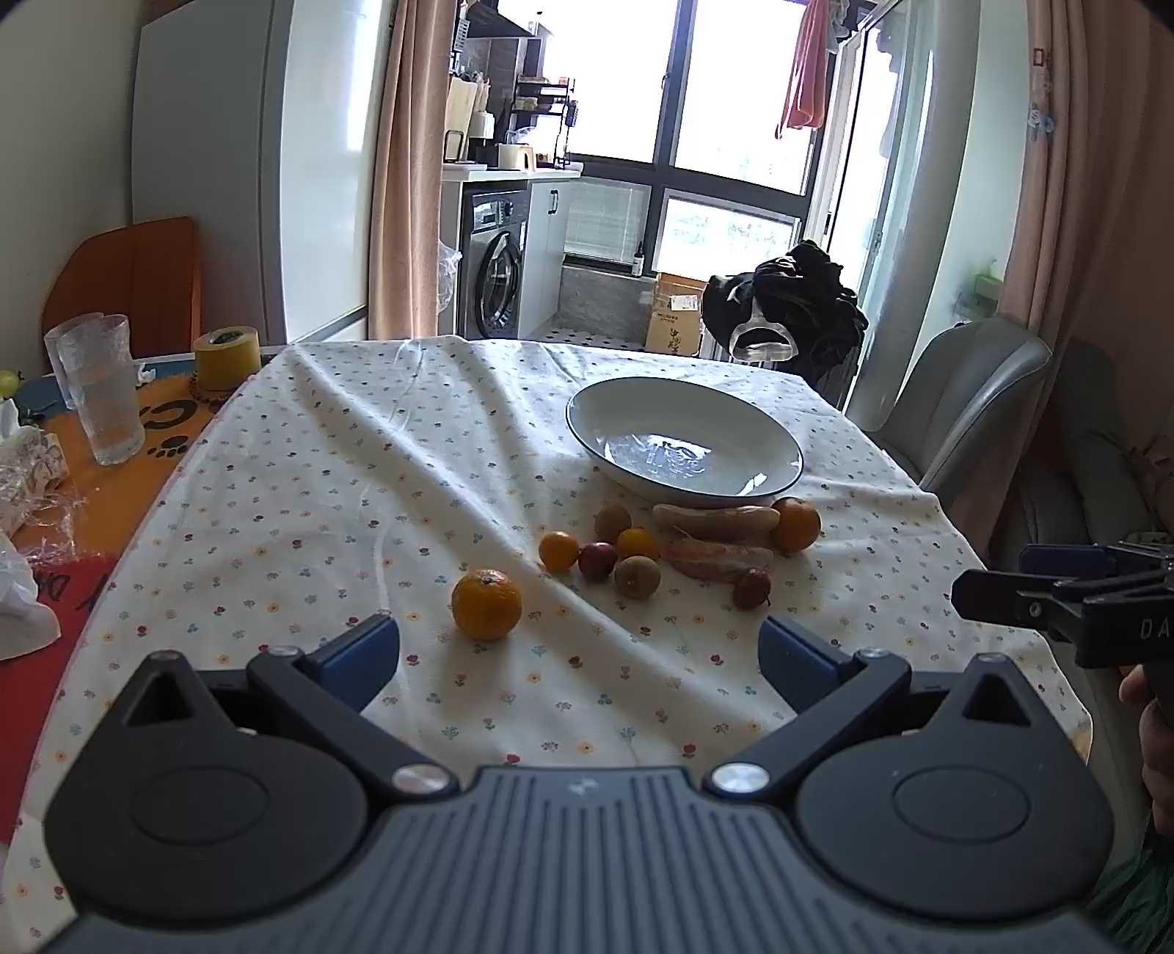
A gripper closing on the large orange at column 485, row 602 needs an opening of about 4.0 centimetres.
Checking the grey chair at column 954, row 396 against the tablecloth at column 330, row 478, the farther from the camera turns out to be the grey chair.
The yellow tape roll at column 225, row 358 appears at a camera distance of 49.7 centimetres.
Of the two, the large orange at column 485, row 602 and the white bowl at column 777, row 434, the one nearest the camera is the large orange.
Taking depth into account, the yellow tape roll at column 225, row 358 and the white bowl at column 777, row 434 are 58.4 centimetres apart.
